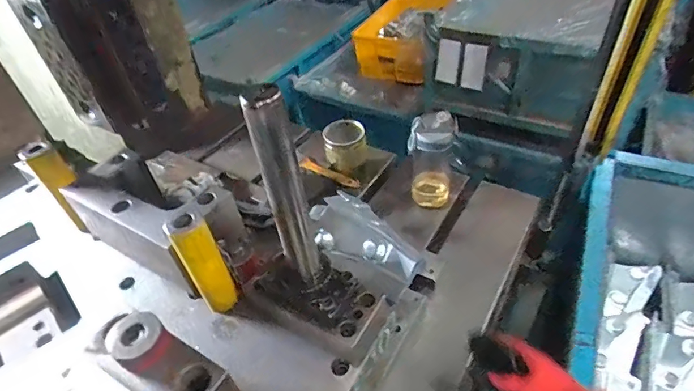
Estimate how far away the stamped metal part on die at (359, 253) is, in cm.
63.7
